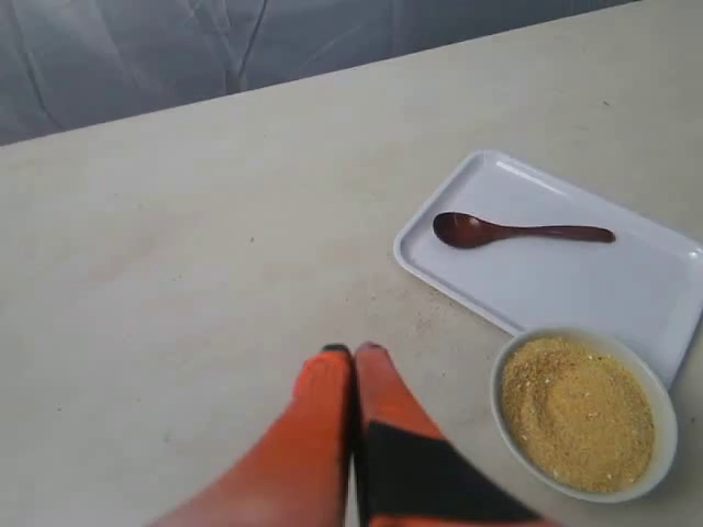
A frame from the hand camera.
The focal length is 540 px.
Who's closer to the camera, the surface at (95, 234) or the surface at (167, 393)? surface at (167, 393)
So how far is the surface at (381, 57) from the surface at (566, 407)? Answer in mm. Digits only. 621
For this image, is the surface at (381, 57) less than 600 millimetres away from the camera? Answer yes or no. No.
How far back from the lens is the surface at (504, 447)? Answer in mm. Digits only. 423
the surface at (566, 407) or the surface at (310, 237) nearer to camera surface at (566, 407)
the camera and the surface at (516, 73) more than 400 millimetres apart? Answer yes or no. Yes.
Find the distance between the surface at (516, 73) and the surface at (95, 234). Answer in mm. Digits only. 536
